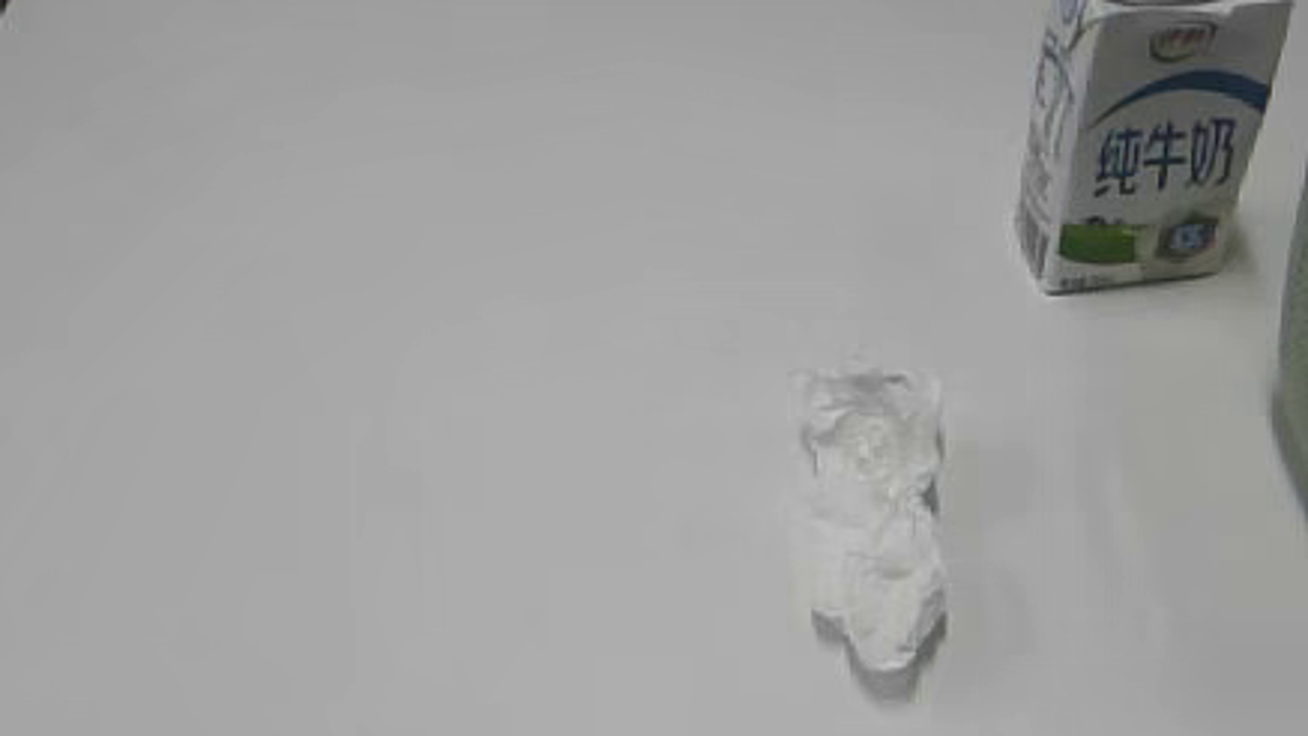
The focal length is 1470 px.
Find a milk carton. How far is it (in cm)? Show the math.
Position in the image: (1156, 112)
Edges: (1032, 89), (1257, 137)
Span in pixels = sqrt((1257 - 1032)^2 + (137 - 89)^2) = 230 px
Actual span ≈ 7.1 cm
Distance from the camera = focal length * actual span / span in pixels = 1470 * 7.1 / 230 = 45.4 cm
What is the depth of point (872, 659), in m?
0.381
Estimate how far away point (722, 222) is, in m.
0.508
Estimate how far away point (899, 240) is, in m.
0.504
